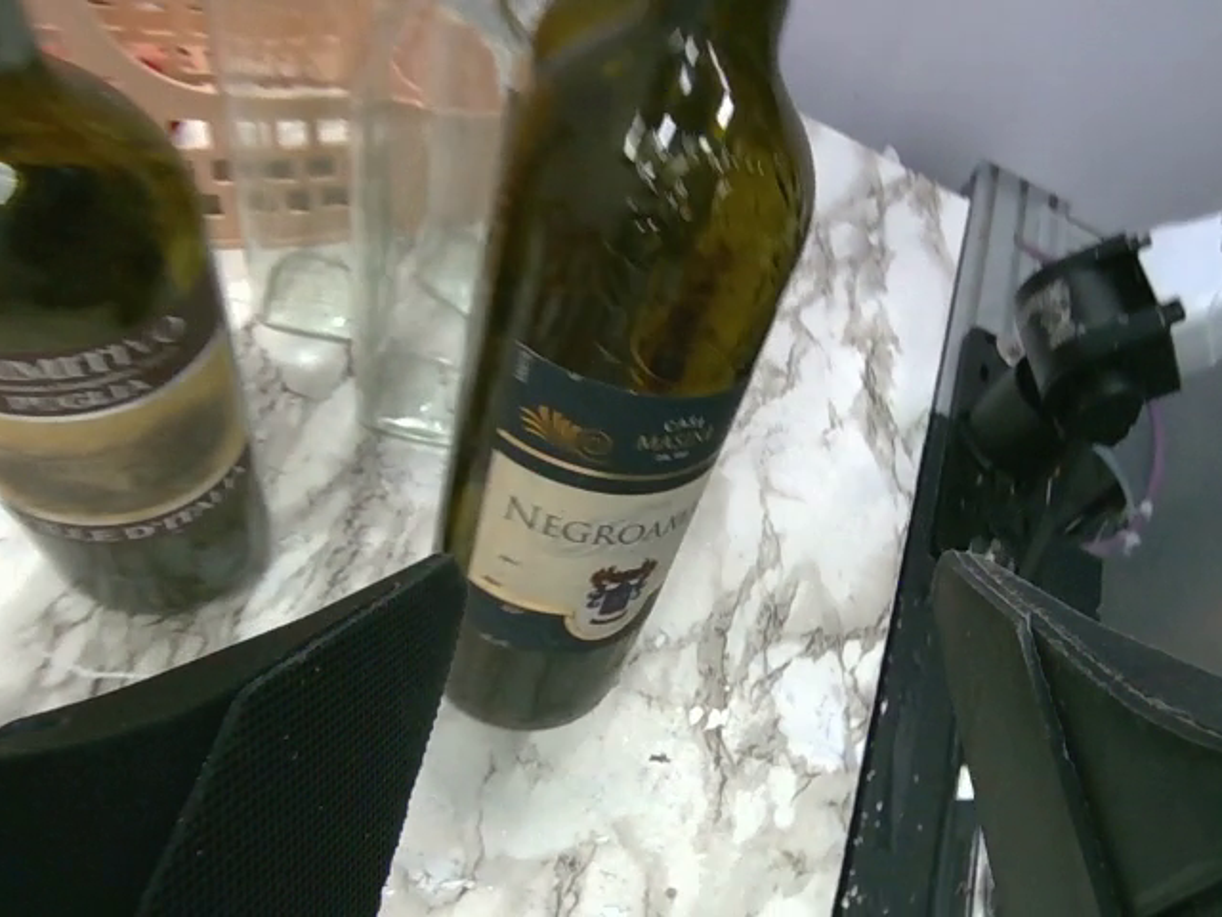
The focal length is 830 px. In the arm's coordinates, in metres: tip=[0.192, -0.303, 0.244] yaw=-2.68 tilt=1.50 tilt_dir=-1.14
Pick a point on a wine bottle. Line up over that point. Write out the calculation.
Wine bottle: at (653, 218)
Spot straight below the gripper: (532, 837)
Offset right in the image ≈ -0.016 m (as if seen from straight overhead; perspective puts the point's pixel right of the landing spot)
Offset up in the image ≈ 0.072 m
Image right, in the arm's axes = (cos(yaw), sin(yaw)) = (cos(-2.68), sin(-2.68)) = (-0.895, -0.445)
Image up, in the arm's axes = (-sin(yaw), cos(yaw)) = (0.445, -0.895)
Move = offset right × image right + offset up × image up = -0.016 × (-0.895, -0.445) + 0.072 × (0.445, -0.895) = (0.046, -0.057) m
New position = tip + move = (0.192, -0.303) + (0.046, -0.057) = (0.238, -0.360) m
Distance to move = √(0.046² + (-0.057)²) = 0.073 m
Lined up before the move (within 0.02 m)? 0.073 ≥ 0.02, so no
